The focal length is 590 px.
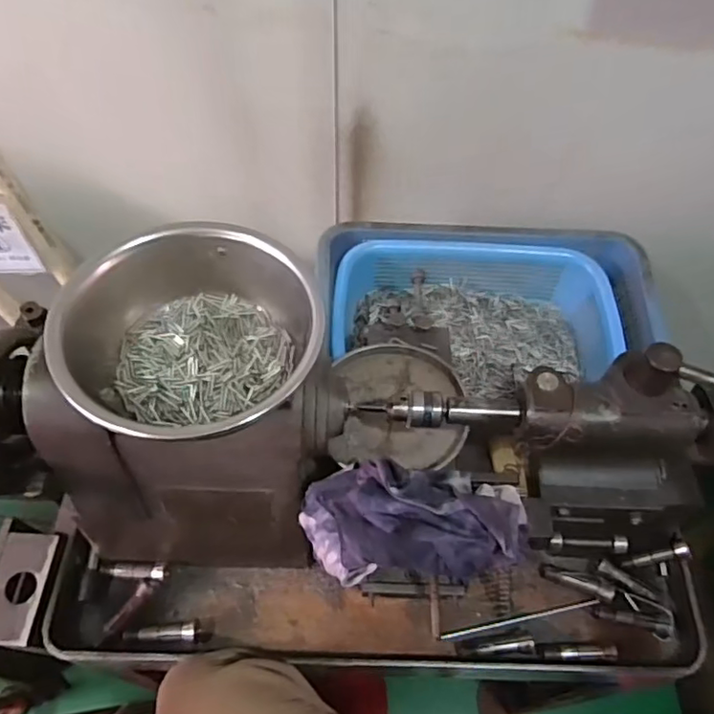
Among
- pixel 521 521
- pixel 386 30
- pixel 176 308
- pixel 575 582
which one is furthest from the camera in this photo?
pixel 386 30

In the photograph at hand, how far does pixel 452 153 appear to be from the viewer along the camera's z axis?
2.601 feet

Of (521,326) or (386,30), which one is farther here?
(521,326)

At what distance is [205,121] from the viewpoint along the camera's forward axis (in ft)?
2.707

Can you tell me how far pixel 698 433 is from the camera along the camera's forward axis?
1.582 feet

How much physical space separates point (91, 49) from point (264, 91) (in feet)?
0.700

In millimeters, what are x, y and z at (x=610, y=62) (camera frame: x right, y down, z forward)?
(286, -327, 693)

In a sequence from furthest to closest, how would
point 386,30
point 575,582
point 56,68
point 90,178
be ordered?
point 90,178 > point 56,68 > point 386,30 > point 575,582

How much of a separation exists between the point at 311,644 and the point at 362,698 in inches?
11.19

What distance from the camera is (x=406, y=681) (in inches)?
44.55

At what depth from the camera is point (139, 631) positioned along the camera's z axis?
0.599 metres

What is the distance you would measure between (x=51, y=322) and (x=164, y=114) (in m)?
0.516

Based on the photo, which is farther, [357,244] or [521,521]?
[357,244]

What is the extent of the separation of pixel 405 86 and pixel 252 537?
0.555 meters

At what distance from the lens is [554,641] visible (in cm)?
60.0

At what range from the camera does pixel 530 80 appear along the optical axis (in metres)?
0.717

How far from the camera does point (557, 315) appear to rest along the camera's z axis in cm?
81.1

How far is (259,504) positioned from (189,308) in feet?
0.613

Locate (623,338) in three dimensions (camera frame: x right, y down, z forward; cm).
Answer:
(32.1, -2.0, 70.3)

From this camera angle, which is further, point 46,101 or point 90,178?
point 90,178

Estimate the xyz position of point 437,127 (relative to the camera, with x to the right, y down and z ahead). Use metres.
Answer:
(0.103, -0.284, 0.775)

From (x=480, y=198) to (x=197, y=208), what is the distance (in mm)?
428

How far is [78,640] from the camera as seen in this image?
1.933ft
